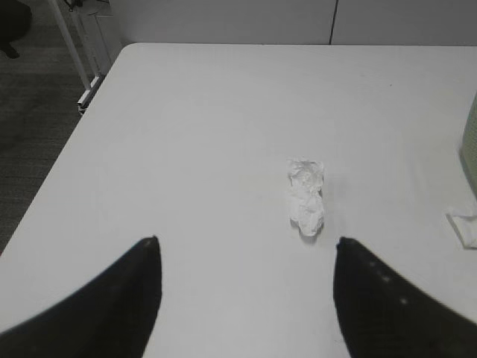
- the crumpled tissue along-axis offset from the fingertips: 27 cm
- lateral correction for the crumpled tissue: right
